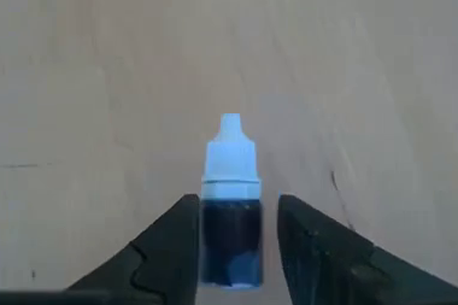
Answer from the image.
### Tell me the sideways offset of the blue food coloring bottle located at (230, 223) relative to the end effector. Reply in plain English.
I'd say 0.002 m left.

### how far away is the blue food coloring bottle located at (230, 223) from the camera in this shot
Reply in plain English.
I'd say 0.104 m.

